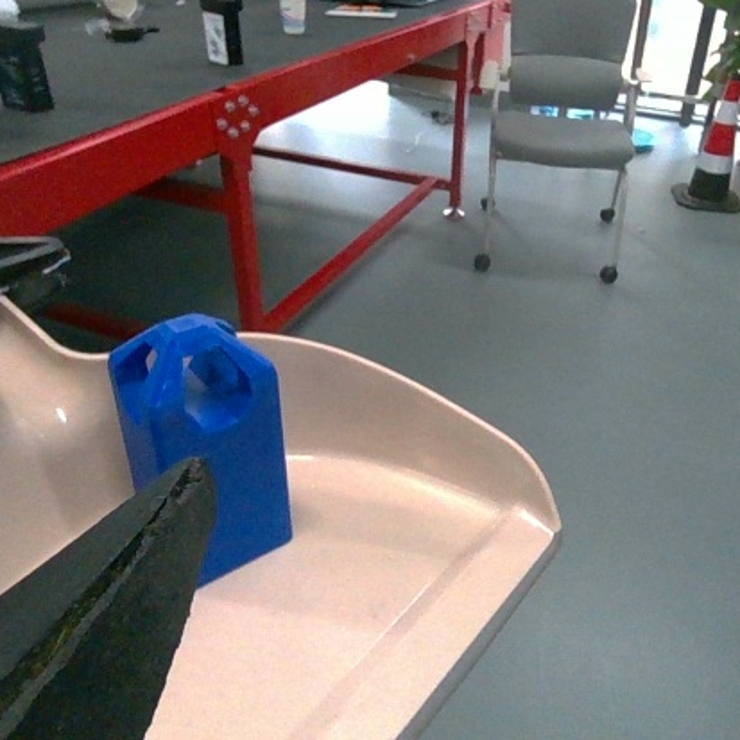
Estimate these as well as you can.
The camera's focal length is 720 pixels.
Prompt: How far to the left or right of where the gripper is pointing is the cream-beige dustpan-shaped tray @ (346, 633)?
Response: left by 44 millimetres

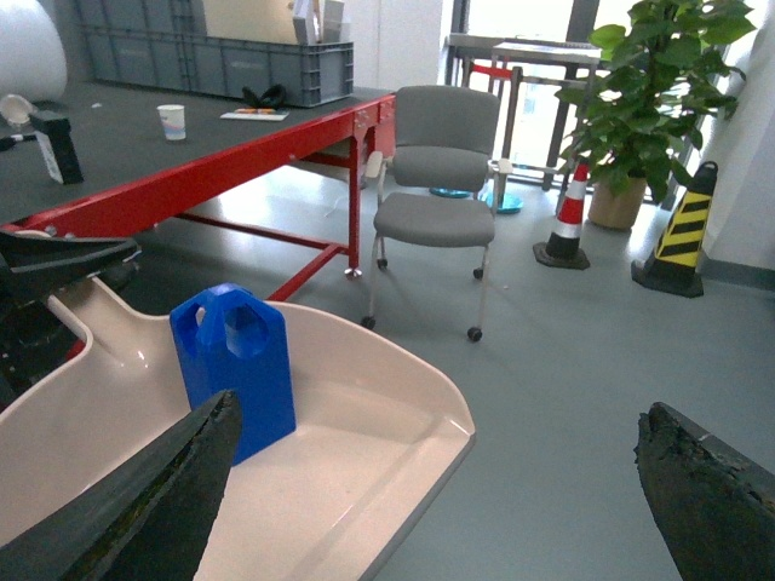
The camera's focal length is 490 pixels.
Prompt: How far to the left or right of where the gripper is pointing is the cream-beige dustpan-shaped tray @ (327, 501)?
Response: left by 46 millimetres

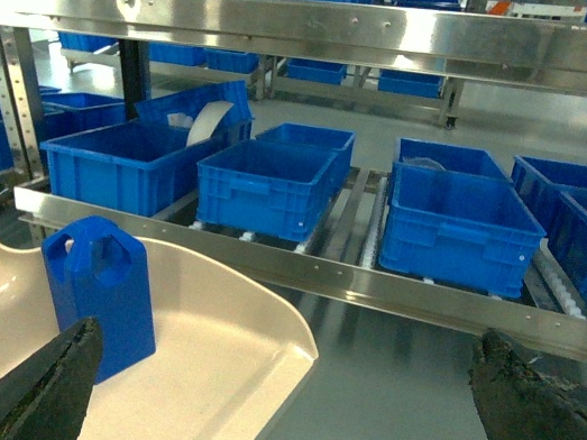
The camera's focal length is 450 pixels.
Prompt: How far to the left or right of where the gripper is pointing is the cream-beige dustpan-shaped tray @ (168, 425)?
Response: left by 54 millimetres

